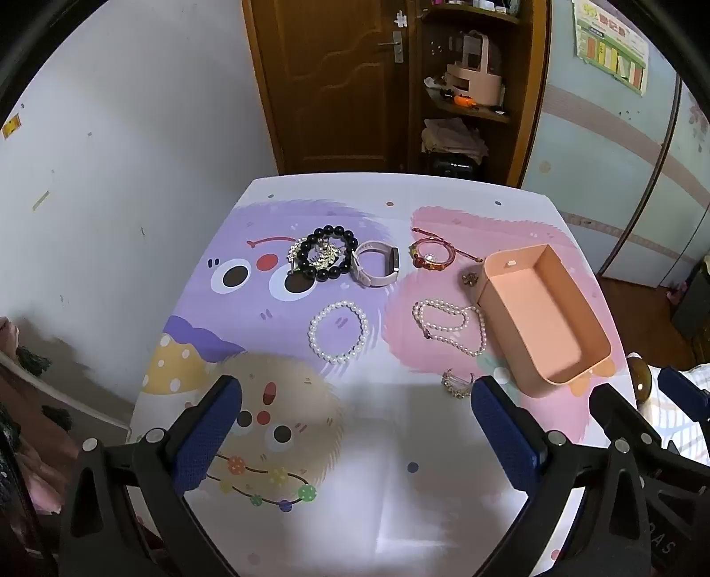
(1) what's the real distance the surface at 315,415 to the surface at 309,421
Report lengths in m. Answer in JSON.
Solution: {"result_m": 0.009}
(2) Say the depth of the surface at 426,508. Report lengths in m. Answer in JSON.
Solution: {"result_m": 0.191}
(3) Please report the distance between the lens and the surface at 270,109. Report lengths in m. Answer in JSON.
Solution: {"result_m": 1.312}
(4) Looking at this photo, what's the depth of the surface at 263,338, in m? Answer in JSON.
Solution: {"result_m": 0.309}
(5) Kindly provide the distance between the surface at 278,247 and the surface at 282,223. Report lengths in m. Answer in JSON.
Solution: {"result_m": 0.061}
